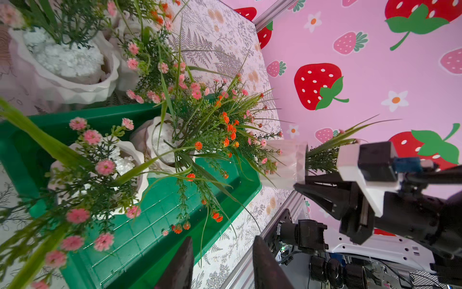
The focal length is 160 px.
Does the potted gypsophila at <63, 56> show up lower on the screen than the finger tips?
No.
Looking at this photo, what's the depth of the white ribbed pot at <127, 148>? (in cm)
Approximately 20 cm.
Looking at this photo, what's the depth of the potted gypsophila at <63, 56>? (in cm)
Approximately 18 cm.
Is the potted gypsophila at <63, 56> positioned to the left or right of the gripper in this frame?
Left.
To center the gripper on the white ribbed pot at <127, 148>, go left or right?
Left.
